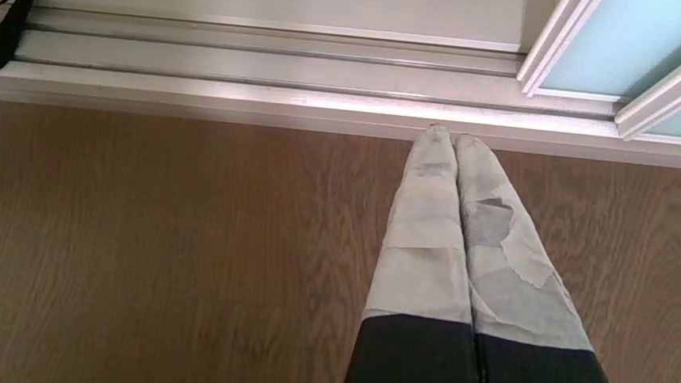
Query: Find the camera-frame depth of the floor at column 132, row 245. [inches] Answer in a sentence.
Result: The z-distance from the camera to the floor at column 132, row 245 is 25.4 in.
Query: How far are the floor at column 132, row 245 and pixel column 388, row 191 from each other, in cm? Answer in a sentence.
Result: distance from the floor at column 132, row 245 to pixel column 388, row 191 is roughly 31.4 cm
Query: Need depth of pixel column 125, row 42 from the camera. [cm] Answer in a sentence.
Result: Seen from the camera, pixel column 125, row 42 lies at a depth of 61.0 cm.
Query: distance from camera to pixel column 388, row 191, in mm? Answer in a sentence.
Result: Pixel column 388, row 191 lies at roughly 592 mm from the camera.
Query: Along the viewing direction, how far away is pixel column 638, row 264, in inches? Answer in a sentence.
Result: The camera sees pixel column 638, row 264 at a depth of 22.8 in.
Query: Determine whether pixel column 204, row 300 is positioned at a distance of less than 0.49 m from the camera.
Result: No.
